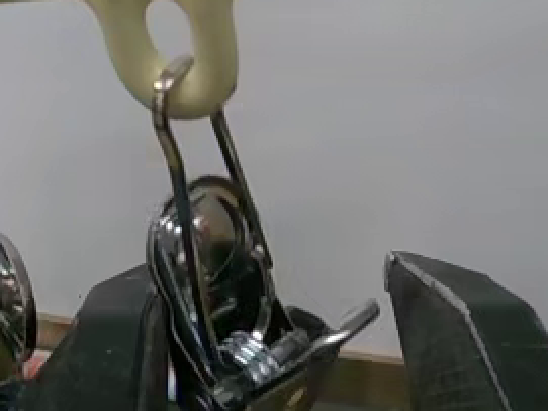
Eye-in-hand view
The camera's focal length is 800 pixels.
Operator: In this picture, how far from the camera is the point at (102, 375)? Answer in mm. Digits only.
Robot: 74
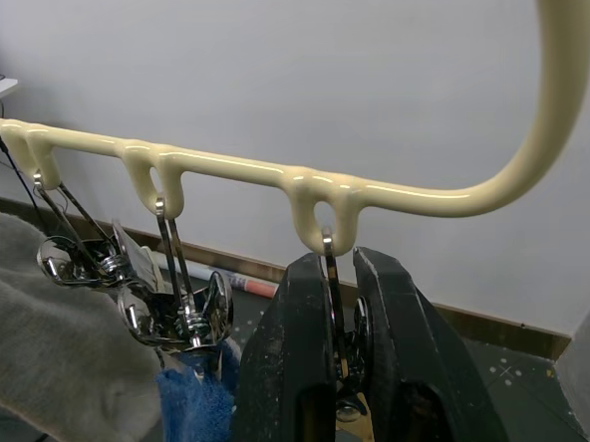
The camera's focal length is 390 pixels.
Operator: In this picture, how far from the camera is the point at (574, 96)? Answer in mm. Digits only.
Robot: 70
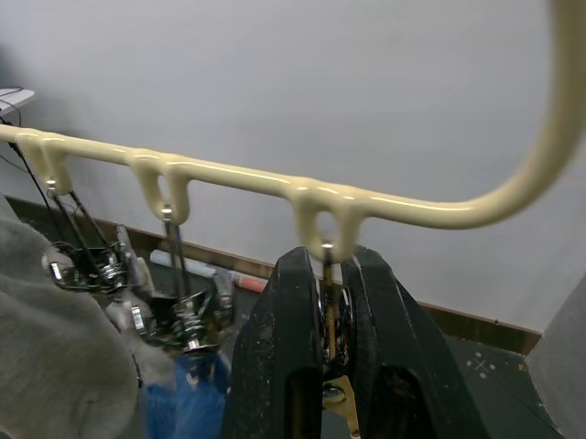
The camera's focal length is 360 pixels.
Operator: In this picture, how far from the camera is the point at (453, 373)? Answer in mm. Digits only.
Robot: 61
